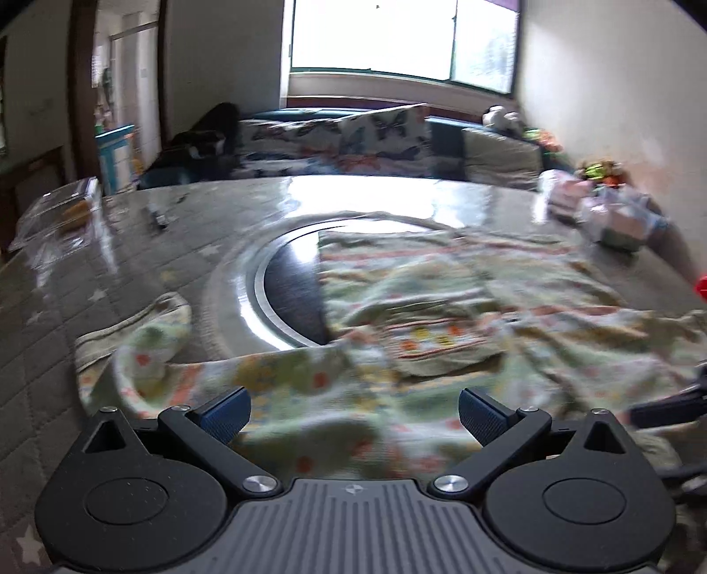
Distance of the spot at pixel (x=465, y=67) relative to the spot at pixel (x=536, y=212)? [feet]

9.0

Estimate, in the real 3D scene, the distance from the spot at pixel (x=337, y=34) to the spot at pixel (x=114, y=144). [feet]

7.7

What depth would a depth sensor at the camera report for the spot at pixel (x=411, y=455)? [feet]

0.5

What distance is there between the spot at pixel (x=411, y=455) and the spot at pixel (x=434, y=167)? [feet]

6.8

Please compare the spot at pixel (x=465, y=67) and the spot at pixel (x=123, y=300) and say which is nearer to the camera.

spot at pixel (x=123, y=300)

